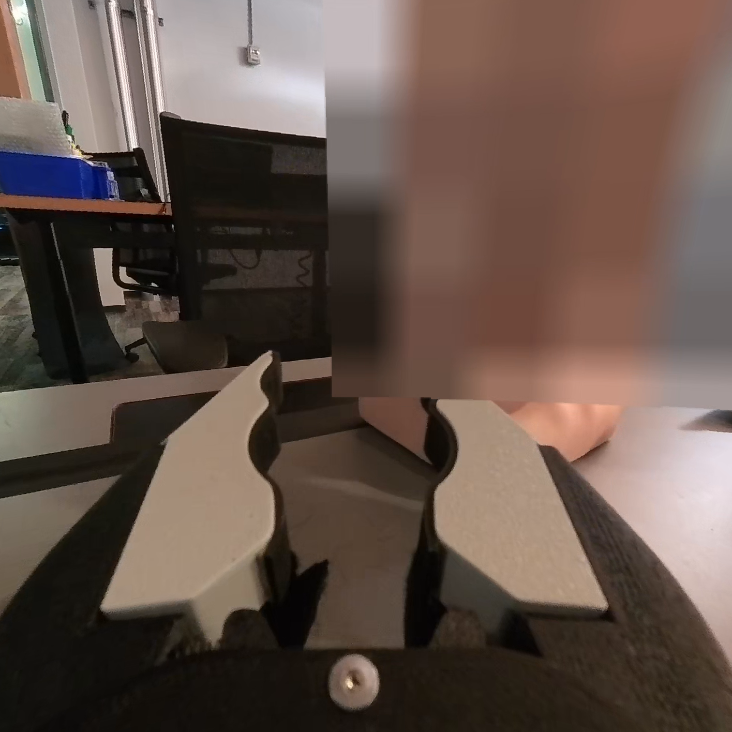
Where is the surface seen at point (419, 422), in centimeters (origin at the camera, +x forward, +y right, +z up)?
(29.1, 3.7, -4.2)

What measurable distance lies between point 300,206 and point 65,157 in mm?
793

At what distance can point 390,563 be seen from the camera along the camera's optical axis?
0.21 metres

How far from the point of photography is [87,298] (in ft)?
7.18

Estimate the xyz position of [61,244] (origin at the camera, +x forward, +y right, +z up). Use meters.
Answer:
(1.321, -0.957, 0.369)

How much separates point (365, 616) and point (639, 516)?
190 mm

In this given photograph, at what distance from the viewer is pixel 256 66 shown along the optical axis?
12.949 feet

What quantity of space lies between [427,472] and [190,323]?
46.6 cm

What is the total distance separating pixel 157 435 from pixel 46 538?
0.11 metres

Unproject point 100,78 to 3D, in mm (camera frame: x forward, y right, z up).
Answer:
(3383, -2065, 2195)

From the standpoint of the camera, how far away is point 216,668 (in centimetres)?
4.8

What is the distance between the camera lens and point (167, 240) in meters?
1.42

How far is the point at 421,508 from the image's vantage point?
254mm

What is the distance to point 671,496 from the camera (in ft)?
0.92

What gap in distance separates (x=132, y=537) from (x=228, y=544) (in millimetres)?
17

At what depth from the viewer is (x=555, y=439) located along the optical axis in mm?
277

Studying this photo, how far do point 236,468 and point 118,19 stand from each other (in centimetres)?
449.8

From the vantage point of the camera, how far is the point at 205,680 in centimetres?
4.7
